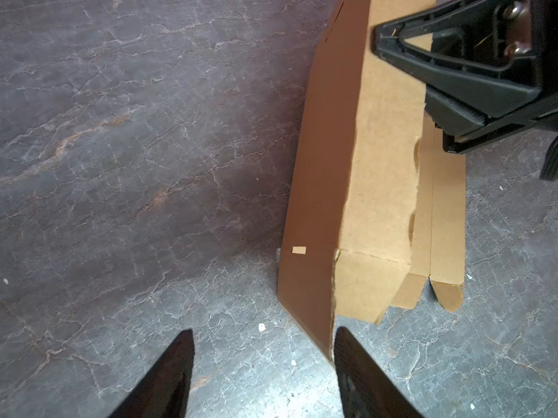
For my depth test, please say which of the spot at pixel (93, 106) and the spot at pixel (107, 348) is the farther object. the spot at pixel (93, 106)
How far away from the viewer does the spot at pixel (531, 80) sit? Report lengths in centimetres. 12.1 cm
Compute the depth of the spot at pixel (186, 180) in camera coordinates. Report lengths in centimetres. 25.3 cm
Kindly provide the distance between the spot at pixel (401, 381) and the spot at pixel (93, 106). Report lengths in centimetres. 43.1 cm
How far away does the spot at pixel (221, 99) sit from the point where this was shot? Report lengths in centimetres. 28.9 cm
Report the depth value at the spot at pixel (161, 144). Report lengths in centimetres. 25.7 cm
